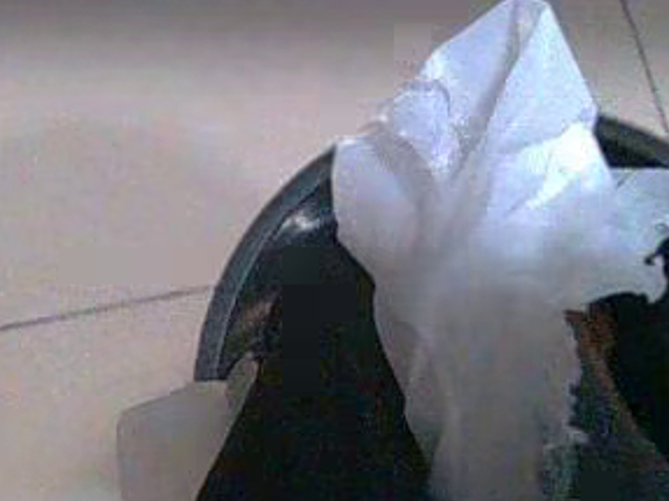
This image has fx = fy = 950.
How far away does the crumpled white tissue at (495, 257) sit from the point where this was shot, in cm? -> 7
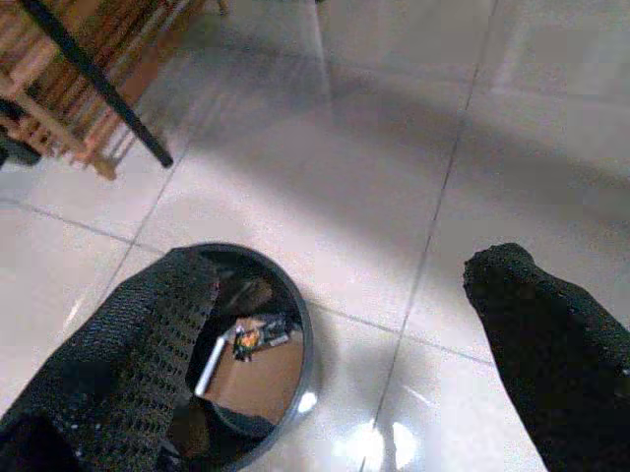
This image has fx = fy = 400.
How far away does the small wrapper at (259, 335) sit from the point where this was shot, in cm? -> 61
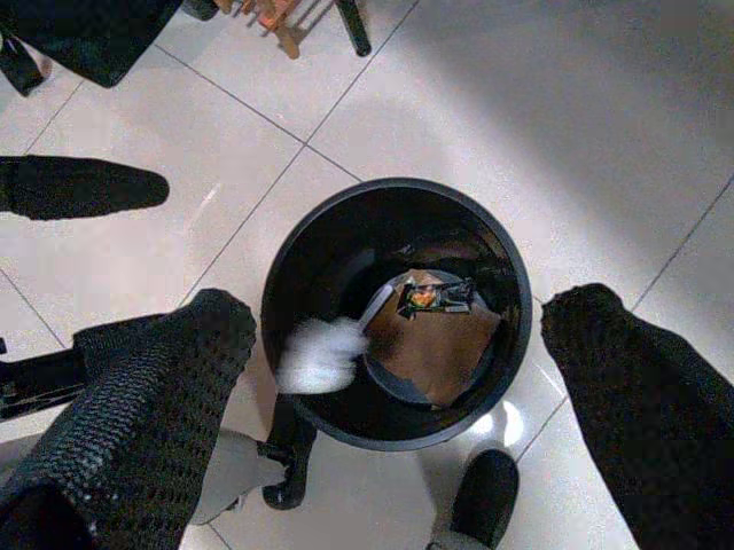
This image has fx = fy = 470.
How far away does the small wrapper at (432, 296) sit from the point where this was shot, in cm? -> 59
